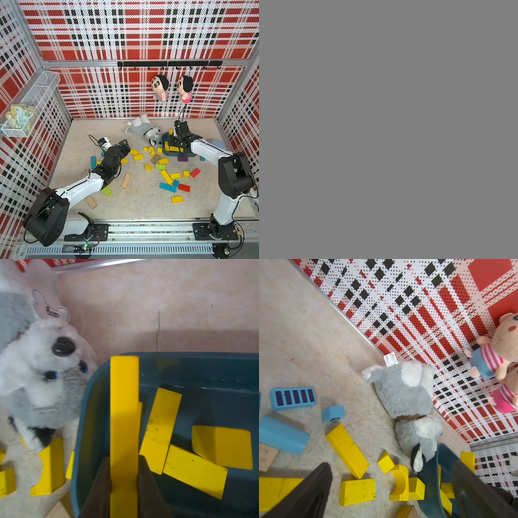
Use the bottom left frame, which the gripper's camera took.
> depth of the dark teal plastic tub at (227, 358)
~13.4 cm
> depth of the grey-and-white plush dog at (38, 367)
~13.1 cm
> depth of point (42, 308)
~15.2 cm
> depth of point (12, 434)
~21.9 cm
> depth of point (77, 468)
~13.2 cm
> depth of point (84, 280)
~26.4 cm
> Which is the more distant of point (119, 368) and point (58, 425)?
point (58, 425)
